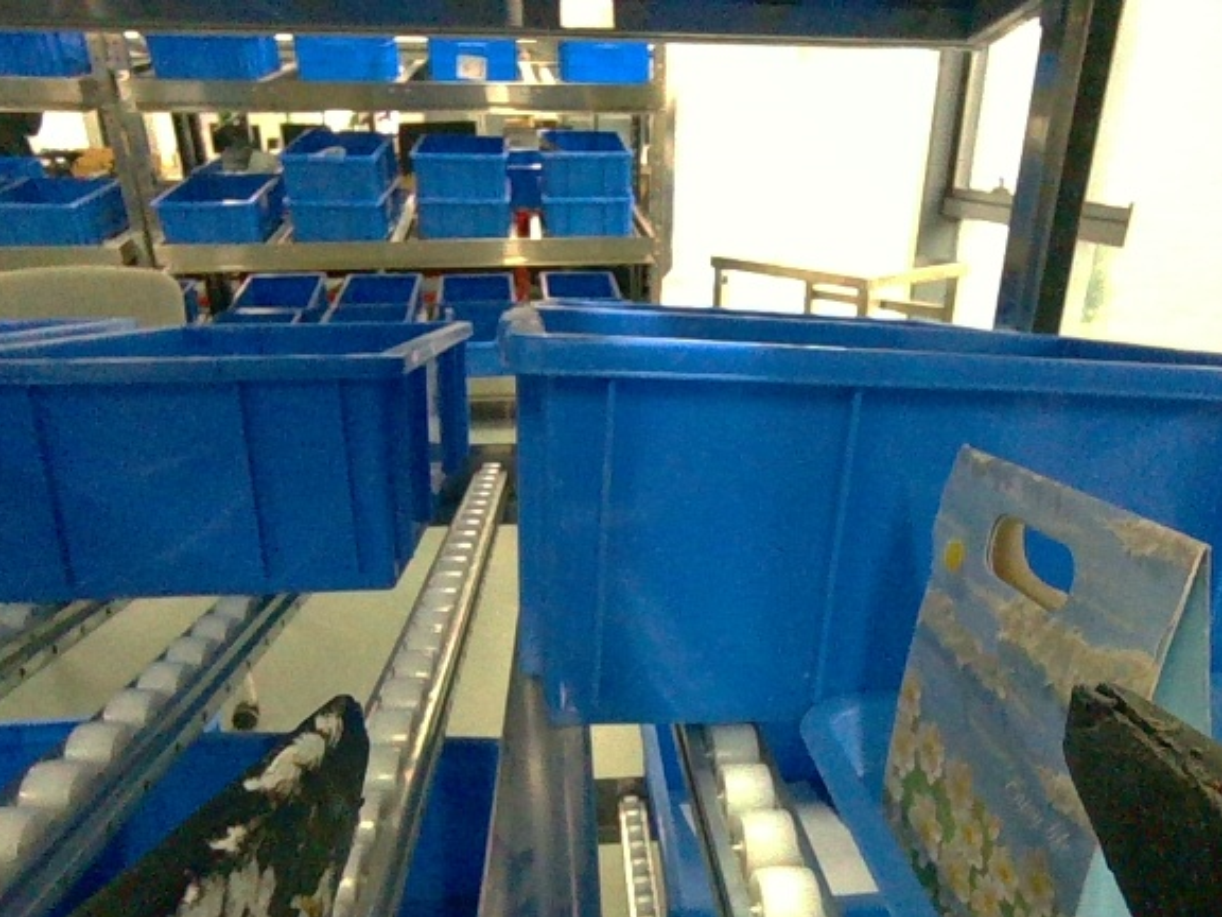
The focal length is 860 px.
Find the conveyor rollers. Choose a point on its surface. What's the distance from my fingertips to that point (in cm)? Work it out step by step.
Where the fingertips would meet: at (730, 720), depth ~ 10.0 cm
Conveyor rollers: at (771, 894), depth ~ 31.8 cm
Ahead = object depth - fingertip depth = 31.8 - 10.0 = 21.8 cm
Right of the fingertips ~ 3.4 cm
Down from the fingertips ~ 11.5 cm
Straight-line distance = sqrt(ahead**2 + right**2 + down**2) = sqrt(21.8**2 + 3.4**2 + 11.5**2) = 24.9 cm
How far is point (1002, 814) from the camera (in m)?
0.26
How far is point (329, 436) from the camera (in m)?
0.58
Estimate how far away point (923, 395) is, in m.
0.36
